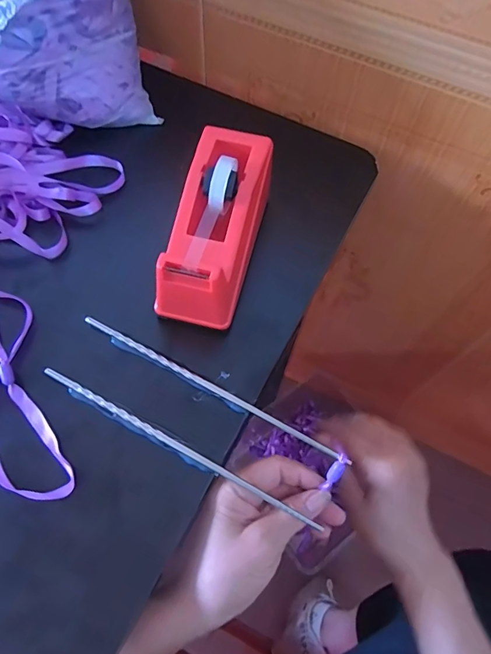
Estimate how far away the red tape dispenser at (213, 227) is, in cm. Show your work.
Endpoints: (241, 132), (184, 322)
Real size: about 15.7 cm
Size in pixels = sqrt((241 - 184)^2 + (322 - 132)^2) = 198 px
Focal length: about 440 px
Distance from the camera = focal length * real size / size in pixels = 440 * 15.7 / 198 = 34.9 cm
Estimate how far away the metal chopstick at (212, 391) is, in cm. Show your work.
Endpoints: (85, 320), (336, 458)
Real size: about 21.5 cm
Size in pixels = sqrt((336 - 85)^2 + (458 - 320)^2) = 286 px
Distance from the camera = focal length * real size / size in pixels = 440 * 21.5 / 286 = 33.1 cm
